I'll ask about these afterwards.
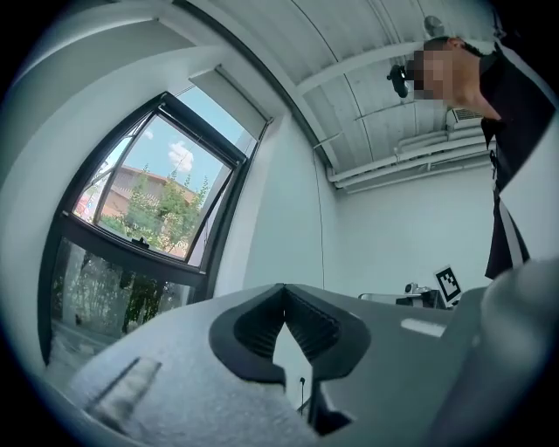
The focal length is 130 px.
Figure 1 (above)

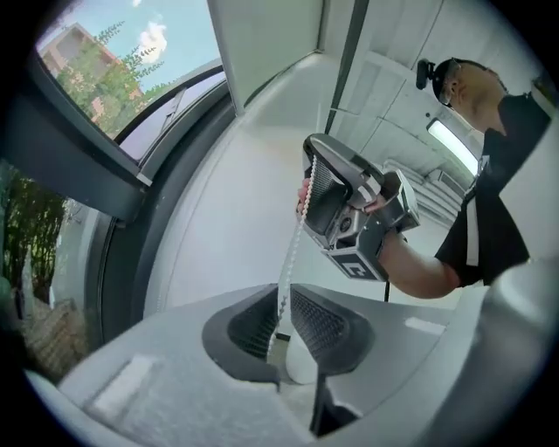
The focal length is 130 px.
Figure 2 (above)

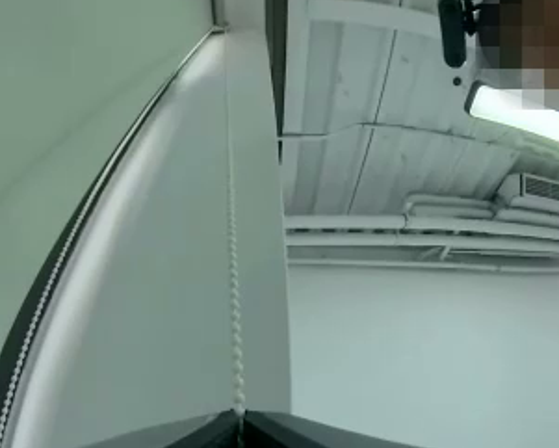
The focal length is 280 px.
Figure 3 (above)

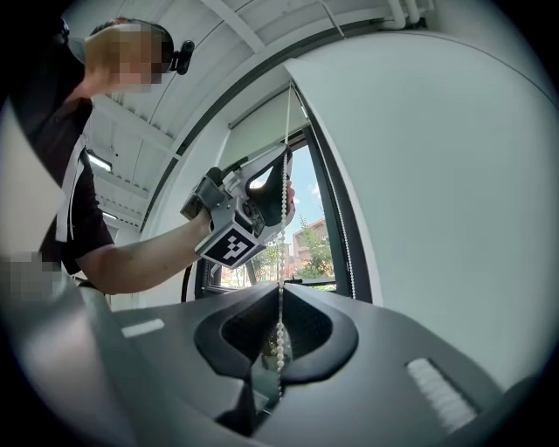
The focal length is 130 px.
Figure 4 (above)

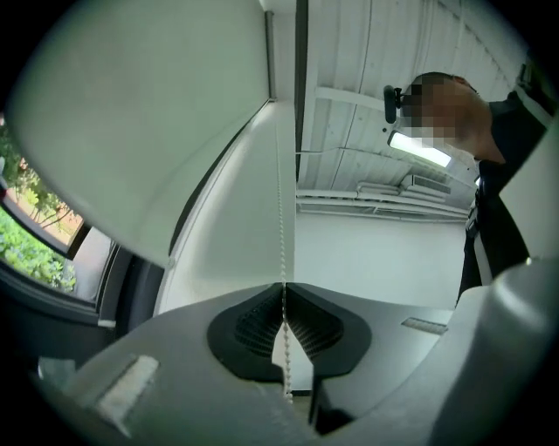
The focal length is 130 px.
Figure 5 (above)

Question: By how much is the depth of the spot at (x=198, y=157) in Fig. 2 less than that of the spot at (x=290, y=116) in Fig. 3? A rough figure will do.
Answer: 1.2 metres

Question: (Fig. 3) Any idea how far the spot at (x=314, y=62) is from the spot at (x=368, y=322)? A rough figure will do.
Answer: 1.6 metres

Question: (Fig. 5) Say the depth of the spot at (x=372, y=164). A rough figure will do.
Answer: 1.5 metres

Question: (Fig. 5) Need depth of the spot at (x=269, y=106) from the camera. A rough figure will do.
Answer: 0.7 metres

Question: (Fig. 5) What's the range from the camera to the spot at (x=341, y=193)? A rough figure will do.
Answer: 1.6 metres

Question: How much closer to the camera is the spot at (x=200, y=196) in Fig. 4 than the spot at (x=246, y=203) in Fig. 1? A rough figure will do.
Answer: 0.5 metres

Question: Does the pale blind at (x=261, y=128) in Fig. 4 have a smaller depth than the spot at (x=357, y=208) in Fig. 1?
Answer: Yes

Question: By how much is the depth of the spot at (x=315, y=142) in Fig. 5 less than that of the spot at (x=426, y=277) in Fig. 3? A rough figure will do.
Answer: 0.7 metres

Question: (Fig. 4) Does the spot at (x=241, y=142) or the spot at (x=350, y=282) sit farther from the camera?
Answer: The spot at (x=241, y=142)

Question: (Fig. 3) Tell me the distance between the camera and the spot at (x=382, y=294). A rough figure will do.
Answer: 1.9 metres

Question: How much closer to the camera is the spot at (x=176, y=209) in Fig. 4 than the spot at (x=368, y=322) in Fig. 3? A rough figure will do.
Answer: 1.2 metres

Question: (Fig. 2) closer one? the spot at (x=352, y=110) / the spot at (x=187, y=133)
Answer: The spot at (x=187, y=133)

